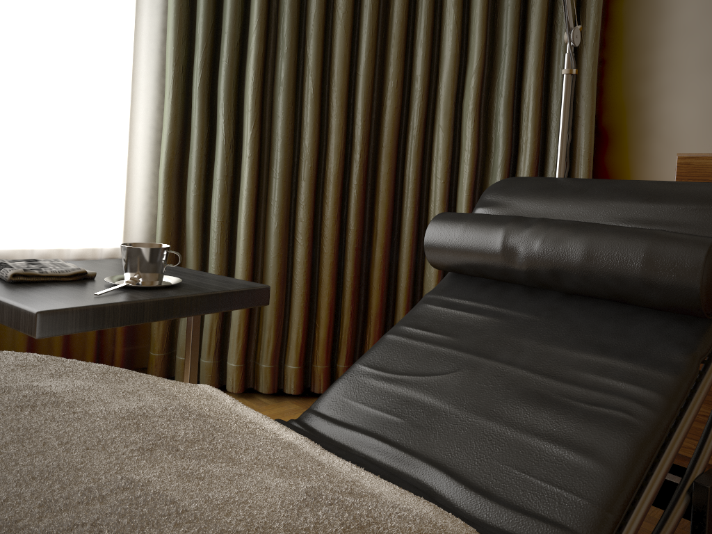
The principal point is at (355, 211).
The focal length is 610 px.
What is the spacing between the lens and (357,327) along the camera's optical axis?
2256 mm

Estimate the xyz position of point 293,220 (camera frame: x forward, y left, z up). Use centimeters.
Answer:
(218, 22, -3)

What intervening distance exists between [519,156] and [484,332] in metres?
1.09

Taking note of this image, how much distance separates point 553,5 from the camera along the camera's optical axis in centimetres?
214

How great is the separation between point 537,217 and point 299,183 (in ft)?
3.58

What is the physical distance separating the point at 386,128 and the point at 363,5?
43cm

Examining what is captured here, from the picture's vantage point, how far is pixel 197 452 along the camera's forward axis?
0.56 metres

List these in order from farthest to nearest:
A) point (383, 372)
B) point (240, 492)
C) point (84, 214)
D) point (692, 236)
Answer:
point (84, 214) > point (383, 372) > point (692, 236) > point (240, 492)

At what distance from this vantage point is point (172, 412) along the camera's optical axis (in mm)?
681

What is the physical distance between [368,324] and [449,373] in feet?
3.73

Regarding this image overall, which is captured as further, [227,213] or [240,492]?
[227,213]

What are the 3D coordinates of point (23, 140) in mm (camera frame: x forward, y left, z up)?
(1929, 1045, 223)

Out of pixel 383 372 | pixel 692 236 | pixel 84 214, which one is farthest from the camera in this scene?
pixel 84 214

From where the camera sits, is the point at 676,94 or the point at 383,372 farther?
the point at 676,94

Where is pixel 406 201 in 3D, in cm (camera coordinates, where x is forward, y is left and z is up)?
(219, -18, 4)

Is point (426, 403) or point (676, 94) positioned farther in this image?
point (676, 94)

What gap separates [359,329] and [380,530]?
1771mm

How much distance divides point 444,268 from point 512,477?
53cm

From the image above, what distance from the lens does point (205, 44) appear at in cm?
211

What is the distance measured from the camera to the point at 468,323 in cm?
120

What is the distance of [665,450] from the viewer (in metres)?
0.86

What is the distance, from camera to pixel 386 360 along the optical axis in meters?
1.18

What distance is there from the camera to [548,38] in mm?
2161
